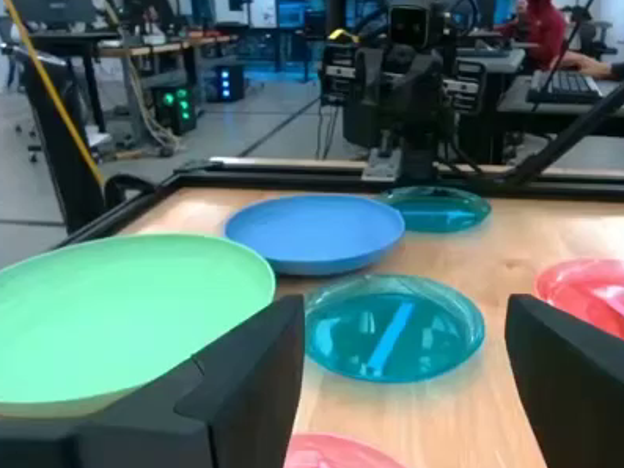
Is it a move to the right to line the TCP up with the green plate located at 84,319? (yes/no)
no
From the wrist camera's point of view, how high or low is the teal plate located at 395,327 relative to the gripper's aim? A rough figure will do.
16 cm down
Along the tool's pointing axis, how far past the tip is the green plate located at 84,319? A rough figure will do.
approx. 29 cm
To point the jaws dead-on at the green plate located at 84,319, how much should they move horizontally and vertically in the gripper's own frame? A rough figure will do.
25 cm left, 16 cm down
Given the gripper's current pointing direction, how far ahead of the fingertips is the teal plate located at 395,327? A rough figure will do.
approx. 28 cm
